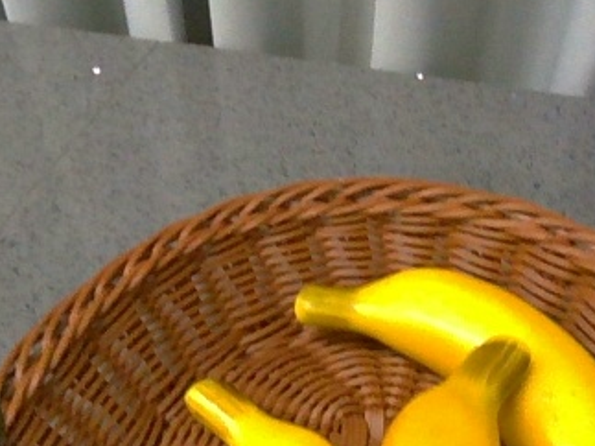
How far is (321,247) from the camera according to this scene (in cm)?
30.5

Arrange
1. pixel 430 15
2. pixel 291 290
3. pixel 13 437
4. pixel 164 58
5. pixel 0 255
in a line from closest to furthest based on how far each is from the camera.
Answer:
1. pixel 13 437
2. pixel 291 290
3. pixel 0 255
4. pixel 430 15
5. pixel 164 58

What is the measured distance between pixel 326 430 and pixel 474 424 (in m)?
0.07

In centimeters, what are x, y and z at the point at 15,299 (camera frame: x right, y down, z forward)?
(-13.7, 3.7, 34.4)

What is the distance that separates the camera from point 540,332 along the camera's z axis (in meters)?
0.27

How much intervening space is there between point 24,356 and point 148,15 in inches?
13.44

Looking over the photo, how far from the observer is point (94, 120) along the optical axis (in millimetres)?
454

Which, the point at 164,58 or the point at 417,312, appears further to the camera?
the point at 164,58

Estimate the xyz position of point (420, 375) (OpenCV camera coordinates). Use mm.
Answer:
(48, 60, 297)

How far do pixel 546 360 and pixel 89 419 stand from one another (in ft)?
0.53

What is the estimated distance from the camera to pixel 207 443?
0.28 m

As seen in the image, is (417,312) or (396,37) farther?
(396,37)

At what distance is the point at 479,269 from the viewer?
0.30 metres

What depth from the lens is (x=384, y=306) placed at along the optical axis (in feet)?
0.95

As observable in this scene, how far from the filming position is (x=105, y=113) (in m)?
0.46

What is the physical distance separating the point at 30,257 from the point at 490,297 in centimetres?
22.5

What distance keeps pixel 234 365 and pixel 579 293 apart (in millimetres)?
135

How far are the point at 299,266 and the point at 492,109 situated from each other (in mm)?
205

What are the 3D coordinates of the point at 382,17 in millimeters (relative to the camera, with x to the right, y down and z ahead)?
(53, -130, 474)

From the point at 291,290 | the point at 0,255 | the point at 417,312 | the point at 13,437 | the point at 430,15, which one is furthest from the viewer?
the point at 430,15

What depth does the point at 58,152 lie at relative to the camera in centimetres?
43.0

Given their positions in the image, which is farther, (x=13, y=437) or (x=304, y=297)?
(x=304, y=297)

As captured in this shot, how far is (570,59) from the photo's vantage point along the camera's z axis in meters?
0.47
